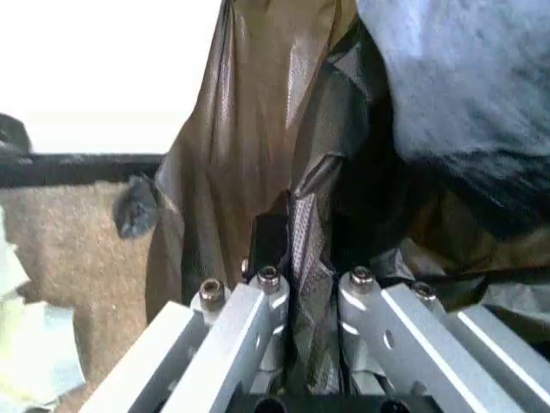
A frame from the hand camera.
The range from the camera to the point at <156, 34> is 29.4 cm.
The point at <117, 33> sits 28.6 cm from the camera.
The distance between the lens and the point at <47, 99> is 32.6 cm.
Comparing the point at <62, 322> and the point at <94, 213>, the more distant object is the point at <94, 213>.
